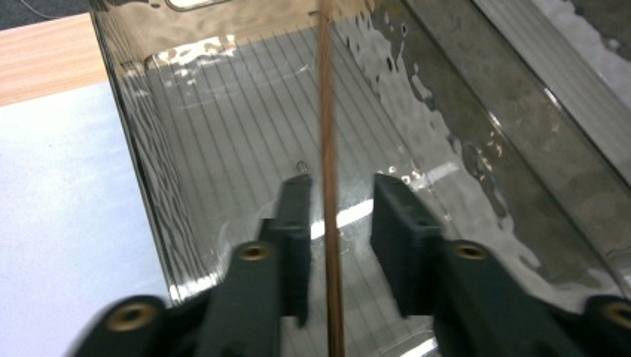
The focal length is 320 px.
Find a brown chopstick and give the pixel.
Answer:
(326,149)

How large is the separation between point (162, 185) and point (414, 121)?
15.0 cm

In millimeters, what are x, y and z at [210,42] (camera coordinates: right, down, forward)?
(-80, -104, 244)

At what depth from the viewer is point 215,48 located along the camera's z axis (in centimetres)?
24.3

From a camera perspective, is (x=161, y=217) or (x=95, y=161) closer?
(x=161, y=217)

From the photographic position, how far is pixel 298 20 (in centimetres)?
25.9

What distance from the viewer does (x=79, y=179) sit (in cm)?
19.6

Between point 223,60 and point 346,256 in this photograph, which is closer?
point 346,256

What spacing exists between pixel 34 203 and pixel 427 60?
0.787 feet

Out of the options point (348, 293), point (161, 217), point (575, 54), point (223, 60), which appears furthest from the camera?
point (575, 54)

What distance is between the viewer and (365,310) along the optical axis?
0.588ft

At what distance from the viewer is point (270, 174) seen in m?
0.207

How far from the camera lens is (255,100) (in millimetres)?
228

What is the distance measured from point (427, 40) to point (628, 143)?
19.4cm

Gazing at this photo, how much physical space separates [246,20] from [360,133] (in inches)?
5.04

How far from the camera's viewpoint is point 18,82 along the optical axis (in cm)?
22.7

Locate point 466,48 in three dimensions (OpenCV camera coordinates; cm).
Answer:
(9.1, -7.8, 19.2)

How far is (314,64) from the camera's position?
244 millimetres
